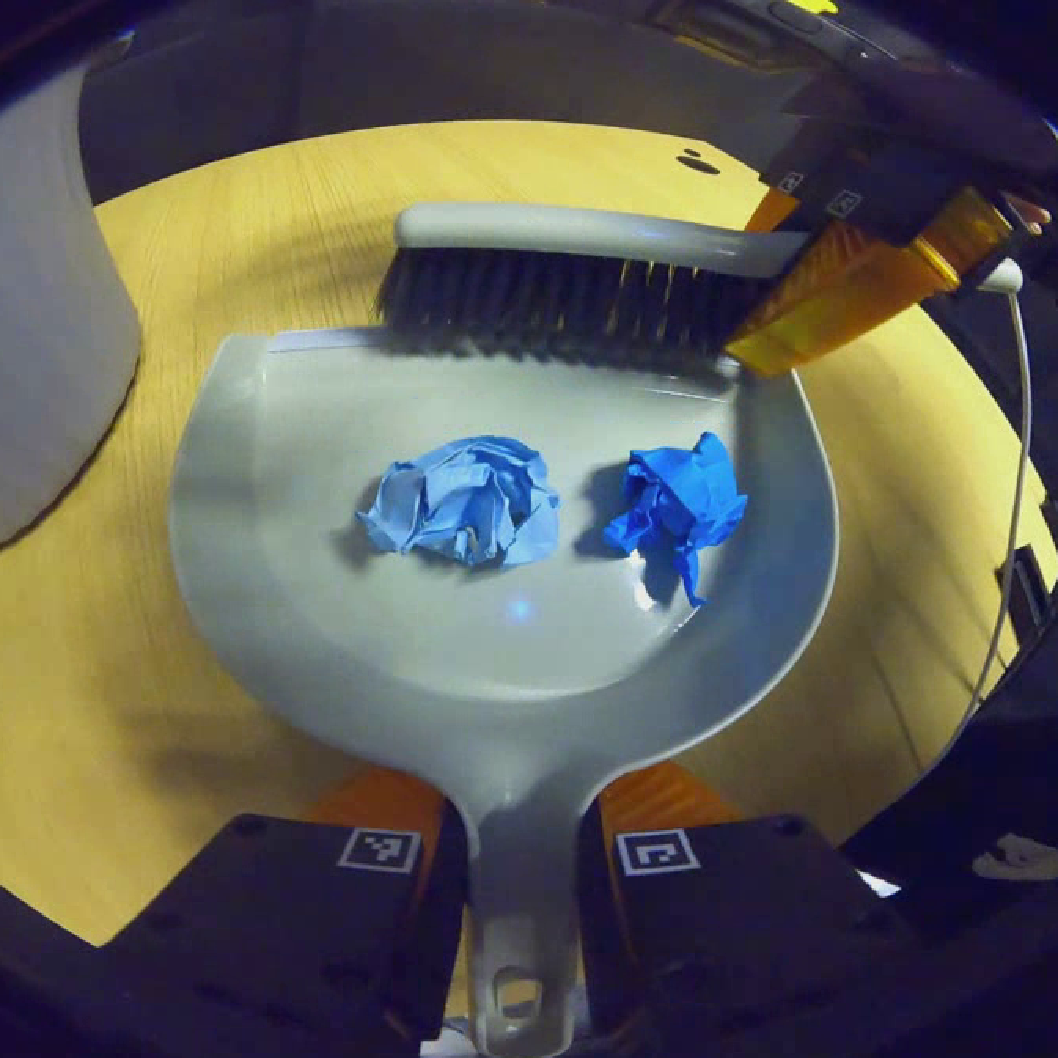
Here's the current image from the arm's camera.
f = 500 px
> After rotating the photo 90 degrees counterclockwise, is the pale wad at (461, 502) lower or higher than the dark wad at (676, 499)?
Lower
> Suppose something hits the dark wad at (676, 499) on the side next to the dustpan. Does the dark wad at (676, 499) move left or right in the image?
Right
